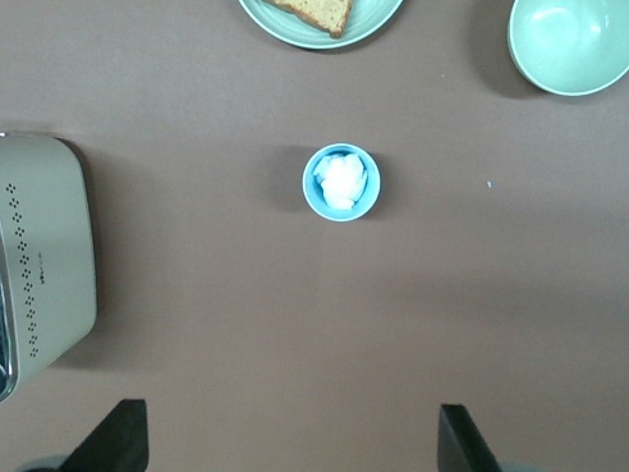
Could you estimate how far the surface at [318, 385] is from the camera (meters)? A rough figure will do.
About 0.63 meters.

What's the depth of the surface at [212, 97] in this frame (meters)? A rough figure will do.
About 0.57 meters.

What's the distance to the surface at [46, 440] from the camera position (meters)? A rough figure will do.
About 0.67 meters.

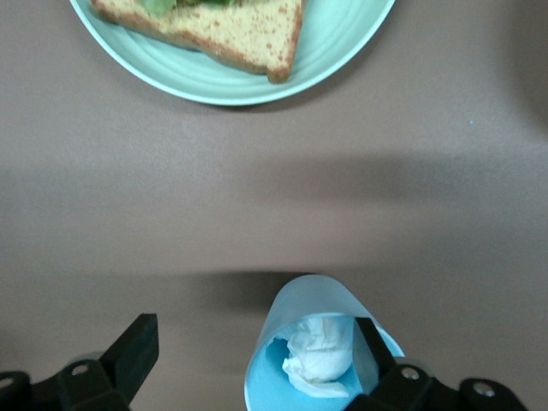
Could you estimate how far the surface at [157, 346] is from the camera (meters)? A rough figure will do.
About 0.15 meters.

What's the depth of the surface at [266, 147] in this frame (meters)? A rough figure will do.
About 0.22 meters.

What's the distance to the surface at [132, 220] from the camera position (meters)? A rough figure will do.
About 0.23 meters.

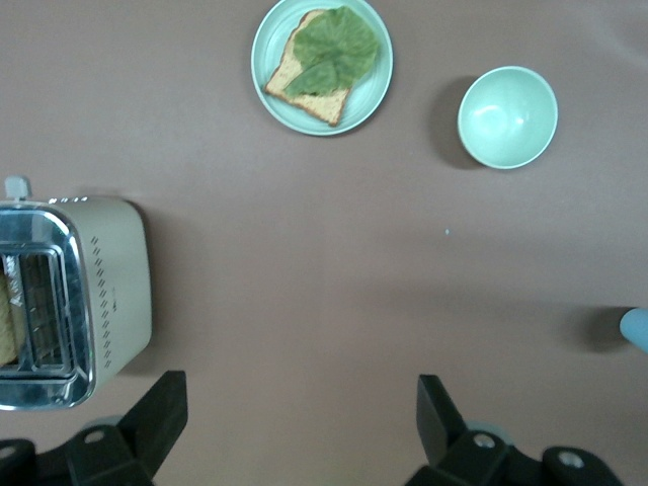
Could you estimate how far the surface at [167, 468] is from the camera (meters)? A rough figure will do.
About 0.68 meters.

What's the depth of the surface at [598, 108] in this frame (meters)? A rough figure will do.
About 0.58 meters.

What's the distance to the surface at [275, 301] from the camera position (meters)? A rough figure will do.
About 0.63 meters.

